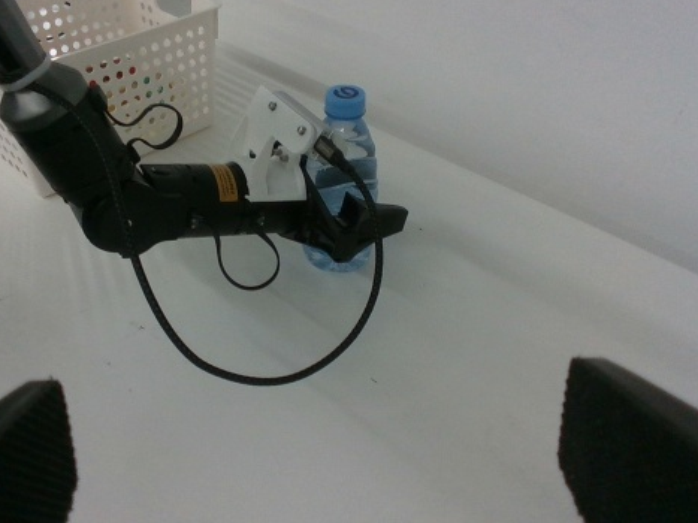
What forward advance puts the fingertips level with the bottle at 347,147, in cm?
43.0
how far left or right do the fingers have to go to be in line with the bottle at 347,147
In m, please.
0.036 right
